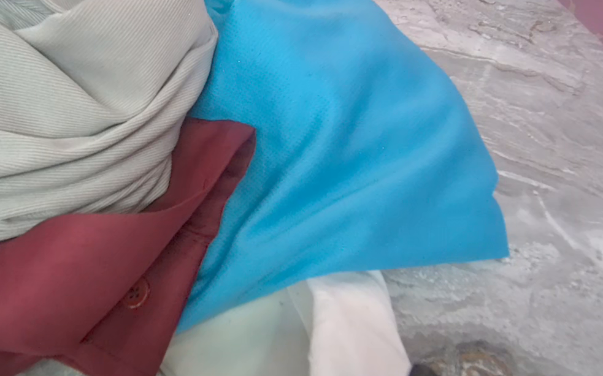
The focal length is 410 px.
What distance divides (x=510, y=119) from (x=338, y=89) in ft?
0.452

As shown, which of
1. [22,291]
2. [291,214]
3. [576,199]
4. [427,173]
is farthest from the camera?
[576,199]

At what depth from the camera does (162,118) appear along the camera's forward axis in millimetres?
157

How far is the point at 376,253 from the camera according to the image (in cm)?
17.5

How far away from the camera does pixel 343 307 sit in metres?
0.144

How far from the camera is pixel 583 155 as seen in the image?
263 mm

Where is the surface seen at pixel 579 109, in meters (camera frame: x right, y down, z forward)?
(0.154, -0.045, 0.285)

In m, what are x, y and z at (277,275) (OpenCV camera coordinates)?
(-0.011, 0.031, 0.164)

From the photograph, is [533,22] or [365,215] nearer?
[365,215]

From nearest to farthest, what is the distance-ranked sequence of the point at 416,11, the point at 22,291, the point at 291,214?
the point at 22,291
the point at 291,214
the point at 416,11

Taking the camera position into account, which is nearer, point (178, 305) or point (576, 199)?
point (178, 305)

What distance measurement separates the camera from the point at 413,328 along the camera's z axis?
191 millimetres

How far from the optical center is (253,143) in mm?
177

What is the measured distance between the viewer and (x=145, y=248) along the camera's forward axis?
0.430ft

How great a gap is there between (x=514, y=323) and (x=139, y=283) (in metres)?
0.152

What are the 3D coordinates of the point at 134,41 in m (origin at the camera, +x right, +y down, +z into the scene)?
(-0.061, -0.051, 0.141)

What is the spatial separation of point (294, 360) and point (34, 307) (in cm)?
9.7

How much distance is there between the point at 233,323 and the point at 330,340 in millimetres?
60

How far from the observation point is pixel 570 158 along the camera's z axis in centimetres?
26.0

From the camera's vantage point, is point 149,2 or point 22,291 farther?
point 149,2

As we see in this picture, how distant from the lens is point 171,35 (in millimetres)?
152

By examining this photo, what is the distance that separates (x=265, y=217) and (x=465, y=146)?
101 mm

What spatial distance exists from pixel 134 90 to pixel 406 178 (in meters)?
0.114
